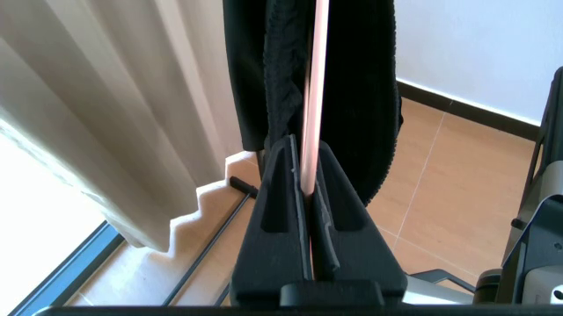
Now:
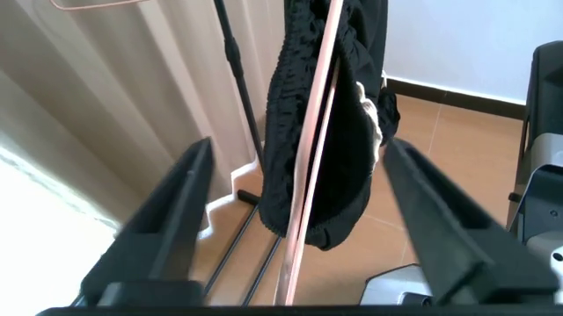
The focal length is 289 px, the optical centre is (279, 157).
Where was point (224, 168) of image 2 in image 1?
[219, 154]
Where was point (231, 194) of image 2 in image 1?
[224, 180]
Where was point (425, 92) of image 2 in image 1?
[431, 98]
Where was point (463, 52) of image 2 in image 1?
[474, 62]
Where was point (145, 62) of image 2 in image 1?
[147, 35]
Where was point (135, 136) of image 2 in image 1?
[130, 111]
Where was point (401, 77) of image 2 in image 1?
[408, 81]
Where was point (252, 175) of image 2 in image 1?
[247, 162]
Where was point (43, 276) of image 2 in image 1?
[23, 244]
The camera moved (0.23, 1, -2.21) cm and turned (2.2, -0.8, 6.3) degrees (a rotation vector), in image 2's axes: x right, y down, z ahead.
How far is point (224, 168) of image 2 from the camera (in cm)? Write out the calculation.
Match in image 1: (219, 154)
Lens distortion: small
With the camera's turn undone = (219, 154) rotated by (-2.2, 0.8, -6.3) degrees = (224, 171)
Parallax in y = 171 - 168 = 3 px, too small to triangulate
Estimated depth ≈ 129.5 cm
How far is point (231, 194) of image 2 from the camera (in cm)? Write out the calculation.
Match in image 1: (224, 180)
Lens distortion: small
With the camera's turn undone = (224, 180) rotated by (-2.2, 0.8, -6.3) degrees = (231, 197)
Parallax in y = 197 - 194 = 3 px, too small to triangulate
Estimated depth ≈ 134.4 cm
